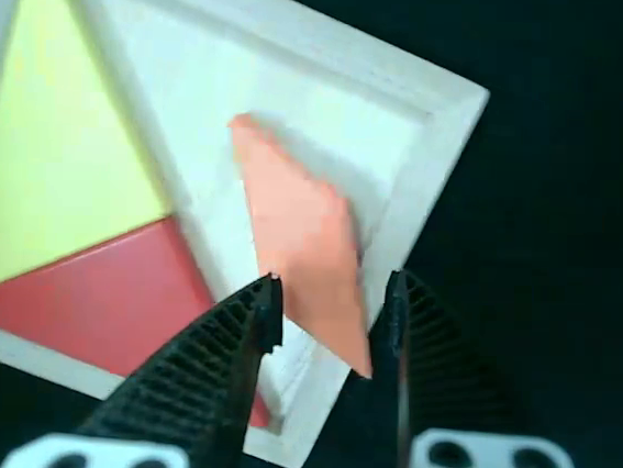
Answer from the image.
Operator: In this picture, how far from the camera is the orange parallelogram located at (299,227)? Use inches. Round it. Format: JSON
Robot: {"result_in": 5}
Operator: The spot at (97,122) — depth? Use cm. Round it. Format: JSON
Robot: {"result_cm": 13}
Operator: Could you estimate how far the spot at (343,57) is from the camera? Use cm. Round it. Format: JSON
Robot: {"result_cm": 13}
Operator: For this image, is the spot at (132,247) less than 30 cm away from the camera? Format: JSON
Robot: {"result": true}
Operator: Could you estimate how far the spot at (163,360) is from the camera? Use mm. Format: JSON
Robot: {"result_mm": 98}
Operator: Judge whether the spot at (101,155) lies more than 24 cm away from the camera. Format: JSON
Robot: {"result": false}
